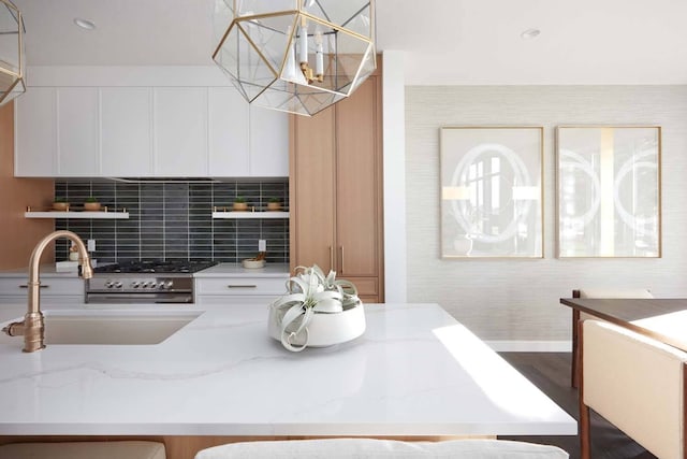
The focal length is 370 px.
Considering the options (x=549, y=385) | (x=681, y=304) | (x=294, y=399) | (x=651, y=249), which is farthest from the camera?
(x=651, y=249)

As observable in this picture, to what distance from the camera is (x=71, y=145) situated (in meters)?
3.03

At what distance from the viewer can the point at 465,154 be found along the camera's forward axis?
11.4ft

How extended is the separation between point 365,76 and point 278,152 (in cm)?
198

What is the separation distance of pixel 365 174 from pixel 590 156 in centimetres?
223

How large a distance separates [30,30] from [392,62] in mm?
2479

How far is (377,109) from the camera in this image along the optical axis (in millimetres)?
2822

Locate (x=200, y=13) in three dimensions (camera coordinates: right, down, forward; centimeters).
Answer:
(-89, -134, 231)

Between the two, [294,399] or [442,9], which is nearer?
[294,399]

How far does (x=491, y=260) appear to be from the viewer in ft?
11.5

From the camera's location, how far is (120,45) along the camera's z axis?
8.88 ft

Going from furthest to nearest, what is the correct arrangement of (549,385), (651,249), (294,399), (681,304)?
(651,249), (549,385), (681,304), (294,399)

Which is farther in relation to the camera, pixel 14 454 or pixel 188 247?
pixel 188 247

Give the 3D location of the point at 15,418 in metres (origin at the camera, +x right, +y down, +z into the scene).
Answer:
(-0.63, 0.36, 0.71)

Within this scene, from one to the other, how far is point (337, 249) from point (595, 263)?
2.49 meters

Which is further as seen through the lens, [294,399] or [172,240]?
[172,240]

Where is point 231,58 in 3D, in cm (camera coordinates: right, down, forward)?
(-31, -48, 104)

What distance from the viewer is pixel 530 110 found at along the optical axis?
137 inches

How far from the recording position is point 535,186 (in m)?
3.46

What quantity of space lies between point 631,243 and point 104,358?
4.12 m

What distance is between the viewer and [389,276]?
9.15ft

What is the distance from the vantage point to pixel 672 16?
2.35 m

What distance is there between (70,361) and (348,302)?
77 cm
